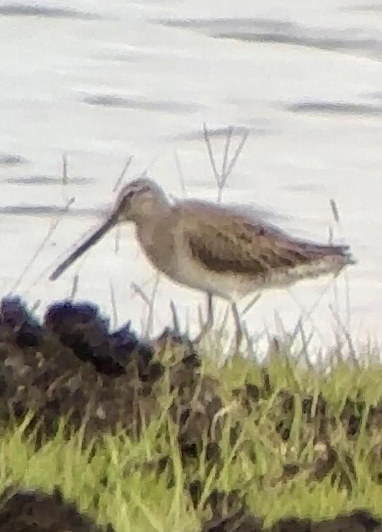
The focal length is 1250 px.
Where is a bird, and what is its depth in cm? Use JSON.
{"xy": [215, 247], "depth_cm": 82.4}
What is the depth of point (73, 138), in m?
0.811
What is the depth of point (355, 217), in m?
0.824
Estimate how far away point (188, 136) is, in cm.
81.4
